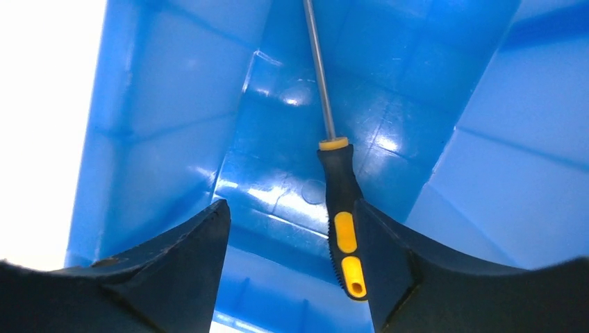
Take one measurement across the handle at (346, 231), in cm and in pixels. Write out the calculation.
Actual size ≈ 9.6 cm
Edge pixels: (336, 140), (355, 299)
Size in the image = sqrt((355 - 336)^2 + (299 - 140)^2) = 160 px
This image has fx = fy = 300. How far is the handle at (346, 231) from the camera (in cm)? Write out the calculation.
Depth = focal length * actual size / size in the image = 300 * 9.6 / 160 = 18.0 cm
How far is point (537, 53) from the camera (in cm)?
13.3
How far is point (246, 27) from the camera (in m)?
0.148
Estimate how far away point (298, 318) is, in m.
0.180
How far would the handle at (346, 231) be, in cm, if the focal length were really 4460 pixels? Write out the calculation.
Depth = focal length * actual size / size in the image = 4460 * 9.6 / 160 = 267.6 cm
